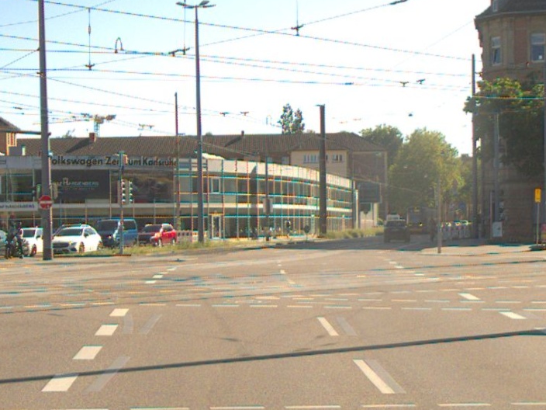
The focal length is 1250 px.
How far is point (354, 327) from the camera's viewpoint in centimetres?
1911

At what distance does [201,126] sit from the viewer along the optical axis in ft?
251

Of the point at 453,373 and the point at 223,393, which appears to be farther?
the point at 453,373

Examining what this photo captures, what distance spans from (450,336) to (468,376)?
4389 mm

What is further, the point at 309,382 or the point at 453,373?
the point at 453,373

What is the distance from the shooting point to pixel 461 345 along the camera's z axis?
16793mm

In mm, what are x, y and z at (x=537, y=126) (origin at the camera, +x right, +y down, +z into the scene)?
(16626, -4717, 79444)

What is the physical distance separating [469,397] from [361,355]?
3.73 metres

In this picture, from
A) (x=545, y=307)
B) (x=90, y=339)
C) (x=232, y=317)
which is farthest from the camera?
(x=545, y=307)

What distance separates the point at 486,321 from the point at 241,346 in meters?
5.39

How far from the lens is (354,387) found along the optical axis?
1247cm

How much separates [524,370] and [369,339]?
140 inches

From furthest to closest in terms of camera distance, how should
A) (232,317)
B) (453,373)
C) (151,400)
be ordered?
(232,317) → (453,373) → (151,400)

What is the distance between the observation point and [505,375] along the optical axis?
44.9ft

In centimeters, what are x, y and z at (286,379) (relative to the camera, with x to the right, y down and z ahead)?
(14, 173, 1305)

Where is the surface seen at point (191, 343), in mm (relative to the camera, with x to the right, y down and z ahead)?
(-1101, 1770, 16747)

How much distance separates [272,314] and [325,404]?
32.8 ft

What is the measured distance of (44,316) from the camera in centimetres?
2057

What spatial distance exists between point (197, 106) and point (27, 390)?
65.3 meters

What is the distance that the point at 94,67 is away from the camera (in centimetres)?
3353

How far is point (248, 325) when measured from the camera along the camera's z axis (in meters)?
19.3

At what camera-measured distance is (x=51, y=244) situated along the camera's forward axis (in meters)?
54.5

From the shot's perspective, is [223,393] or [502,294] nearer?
[223,393]
